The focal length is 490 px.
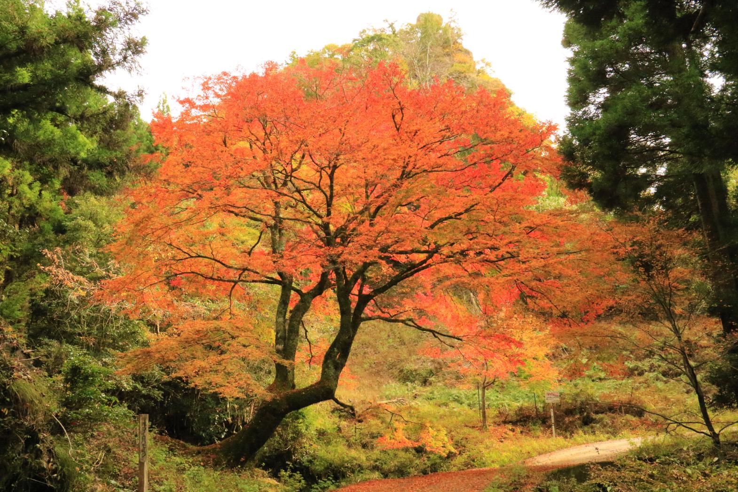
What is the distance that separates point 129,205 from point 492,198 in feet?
35.2

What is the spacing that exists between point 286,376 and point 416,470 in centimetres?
446

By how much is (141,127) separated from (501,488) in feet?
70.5

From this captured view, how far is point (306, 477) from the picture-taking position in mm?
10828

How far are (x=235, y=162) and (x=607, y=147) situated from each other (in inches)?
247

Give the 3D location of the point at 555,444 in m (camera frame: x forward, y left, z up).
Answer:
(11.98, -4.60, -4.88)

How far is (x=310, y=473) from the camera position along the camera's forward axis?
1091cm

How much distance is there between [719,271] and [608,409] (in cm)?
822

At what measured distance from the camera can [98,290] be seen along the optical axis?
8891 mm

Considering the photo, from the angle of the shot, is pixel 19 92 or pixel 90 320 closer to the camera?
pixel 19 92

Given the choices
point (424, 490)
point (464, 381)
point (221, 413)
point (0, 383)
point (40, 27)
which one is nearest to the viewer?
point (0, 383)

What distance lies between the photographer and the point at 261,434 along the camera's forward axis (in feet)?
28.5

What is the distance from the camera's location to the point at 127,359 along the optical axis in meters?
8.02

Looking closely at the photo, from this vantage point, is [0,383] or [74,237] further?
[74,237]

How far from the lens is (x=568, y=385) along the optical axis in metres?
15.9

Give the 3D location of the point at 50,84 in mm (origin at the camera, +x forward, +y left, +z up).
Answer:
(7422, 4859, 2456)

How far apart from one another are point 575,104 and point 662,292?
169 inches

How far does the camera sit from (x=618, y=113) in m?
7.92

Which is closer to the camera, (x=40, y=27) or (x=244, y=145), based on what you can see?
(x=40, y=27)

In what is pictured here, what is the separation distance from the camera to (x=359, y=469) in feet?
36.7

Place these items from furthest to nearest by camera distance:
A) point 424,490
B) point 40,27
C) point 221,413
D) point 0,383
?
point 221,413 > point 424,490 > point 40,27 > point 0,383

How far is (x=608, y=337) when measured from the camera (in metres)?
7.81

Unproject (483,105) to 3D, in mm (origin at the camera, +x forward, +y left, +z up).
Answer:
(8508, -1999, 2463)
